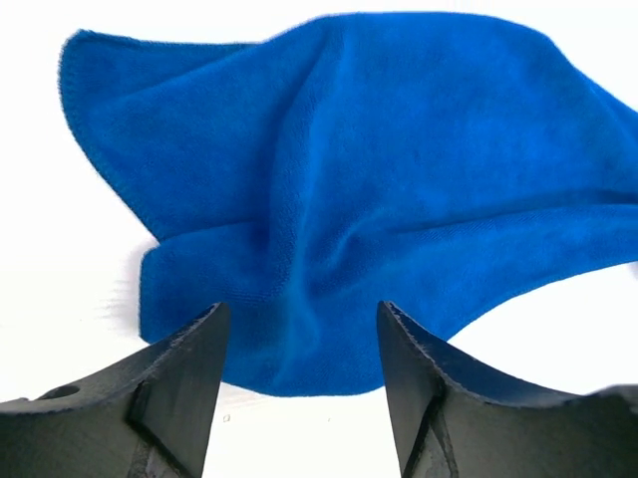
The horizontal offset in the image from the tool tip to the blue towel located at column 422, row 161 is 6.8cm to the right.
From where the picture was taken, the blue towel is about 23.9cm away.
